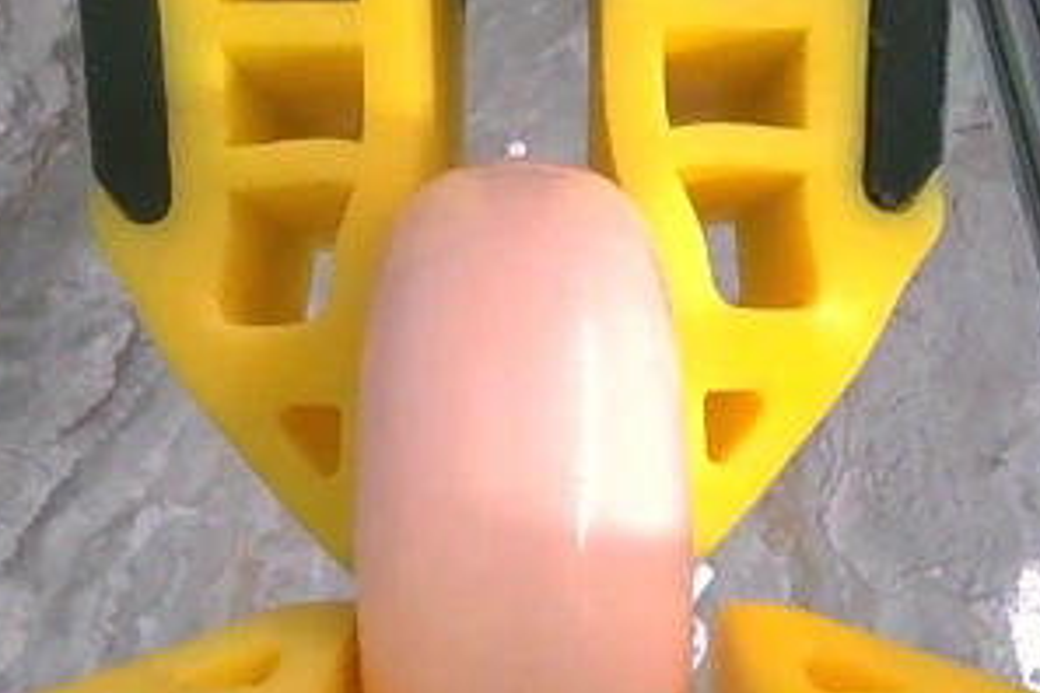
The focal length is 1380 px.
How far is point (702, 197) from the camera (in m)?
0.102
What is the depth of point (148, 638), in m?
0.344
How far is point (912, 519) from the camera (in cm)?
35.7
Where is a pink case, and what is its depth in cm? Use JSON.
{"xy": [523, 519], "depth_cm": 7.0}
